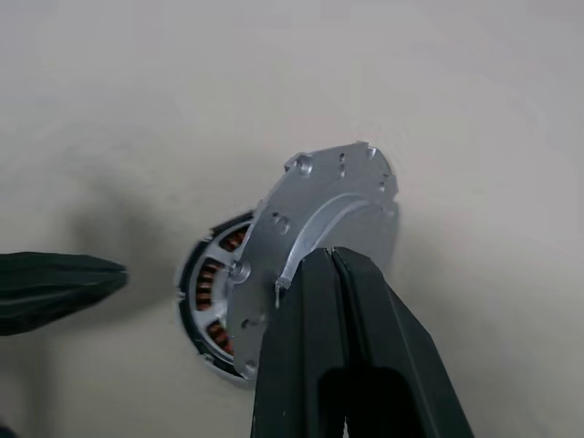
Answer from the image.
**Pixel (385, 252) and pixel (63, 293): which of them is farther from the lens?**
Pixel (63, 293).

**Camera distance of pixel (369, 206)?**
120 millimeters.

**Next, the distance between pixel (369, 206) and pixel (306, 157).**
32 millimeters.

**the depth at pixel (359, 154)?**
113 millimeters.

